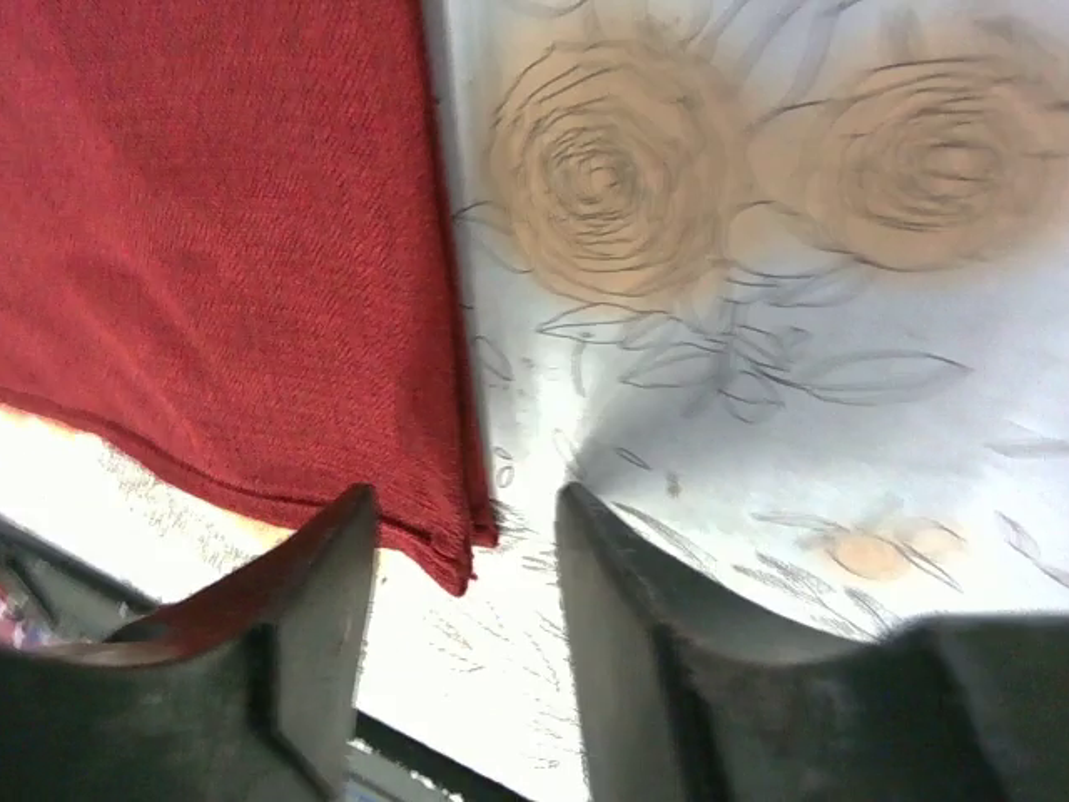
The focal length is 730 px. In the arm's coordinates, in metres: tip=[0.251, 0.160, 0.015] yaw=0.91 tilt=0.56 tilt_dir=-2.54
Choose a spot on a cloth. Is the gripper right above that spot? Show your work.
Cloth: at (116, 191)
Spot straight below the gripper: (497, 458)
Offset right in the picture ≈ -0.095 m
Offset up in the picture ≈ 0.044 m
Picture right, in the arm's axes = (cos(yaw), sin(yaw)) = (cos(0.91), sin(0.91)) = (0.614, 0.790)
Picture up, in the arm's axes = (-sin(yaw), cos(yaw)) = (-0.790, 0.614)
Move = offset right × picture right + offset up × picture up = -0.095 × (0.614, 0.790) + 0.044 × (-0.790, 0.614) = (-0.093, -0.048) m
New position = tip + move = (0.251, 0.160) + (-0.093, -0.048) = (0.158, 0.112) m
Length of the move = √((-0.093)² + (-0.048)²) = 0.105 m
Lined up (within 0.02 m)? 0.105 ≥ 0.02, so no
